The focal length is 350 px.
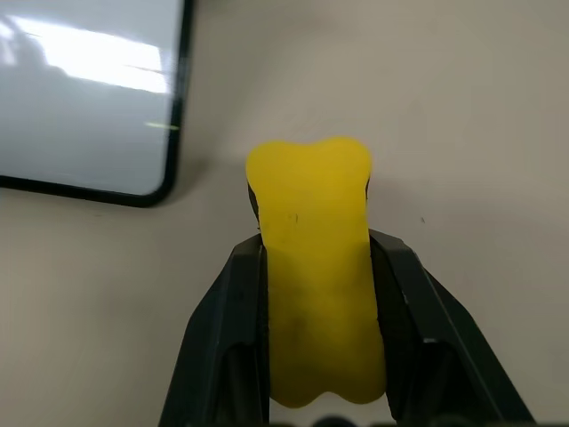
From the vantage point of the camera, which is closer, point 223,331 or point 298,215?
point 223,331

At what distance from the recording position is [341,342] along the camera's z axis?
7.7 cm

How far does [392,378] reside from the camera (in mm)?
72

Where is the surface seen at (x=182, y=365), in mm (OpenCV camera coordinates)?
(-17, 26, 60)

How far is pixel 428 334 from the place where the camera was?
0.062 m

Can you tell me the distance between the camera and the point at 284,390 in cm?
7.4

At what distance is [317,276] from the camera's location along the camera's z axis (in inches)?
3.22

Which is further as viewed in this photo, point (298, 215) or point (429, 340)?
point (298, 215)

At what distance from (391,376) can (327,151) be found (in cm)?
5.7

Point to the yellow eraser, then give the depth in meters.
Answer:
(316,267), 0.083 meters

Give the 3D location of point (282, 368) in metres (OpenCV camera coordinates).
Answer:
(0.000, 0.034, 0.076)

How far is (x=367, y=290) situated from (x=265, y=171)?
4.0 cm

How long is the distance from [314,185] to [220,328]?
0.147ft

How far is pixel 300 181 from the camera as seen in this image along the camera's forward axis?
0.092 meters

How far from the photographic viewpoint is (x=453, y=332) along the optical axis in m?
0.063

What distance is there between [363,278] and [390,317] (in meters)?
0.012

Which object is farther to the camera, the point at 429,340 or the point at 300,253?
the point at 300,253

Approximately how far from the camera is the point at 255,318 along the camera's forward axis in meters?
0.065
